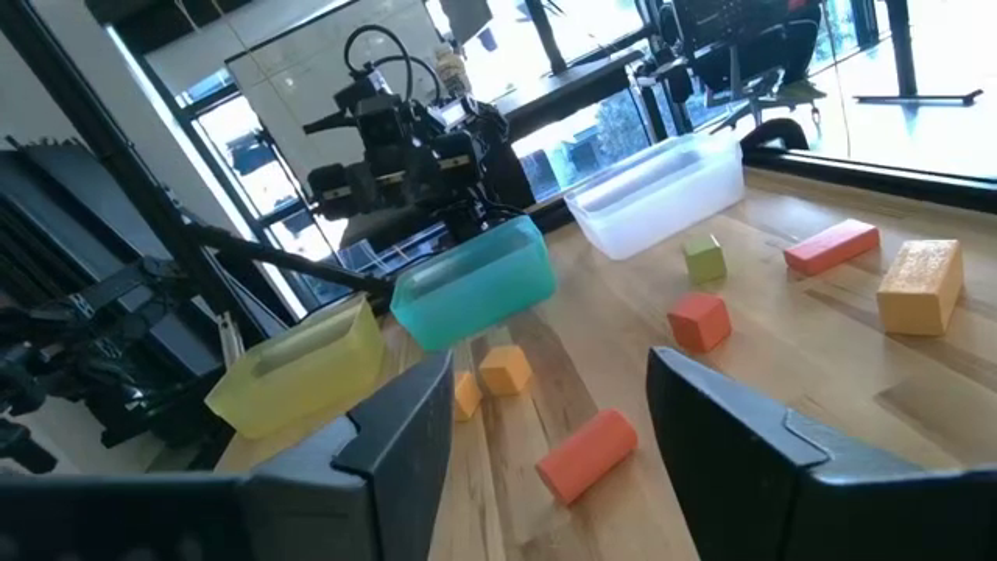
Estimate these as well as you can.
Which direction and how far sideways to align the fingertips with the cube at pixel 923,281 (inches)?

9.3 inches right

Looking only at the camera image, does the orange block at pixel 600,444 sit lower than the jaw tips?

yes

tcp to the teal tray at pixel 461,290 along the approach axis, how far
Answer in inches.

16.4 inches

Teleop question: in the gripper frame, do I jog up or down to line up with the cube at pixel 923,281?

down

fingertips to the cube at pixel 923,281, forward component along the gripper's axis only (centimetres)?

18.4 centimetres

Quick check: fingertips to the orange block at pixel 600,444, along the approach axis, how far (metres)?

0.157 metres

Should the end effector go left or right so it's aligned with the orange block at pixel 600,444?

right

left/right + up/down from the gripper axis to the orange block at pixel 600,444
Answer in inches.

1.8 inches right, then 5.7 inches down

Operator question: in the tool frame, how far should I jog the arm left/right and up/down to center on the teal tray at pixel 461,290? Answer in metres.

0.060 metres left, then 0.147 metres down

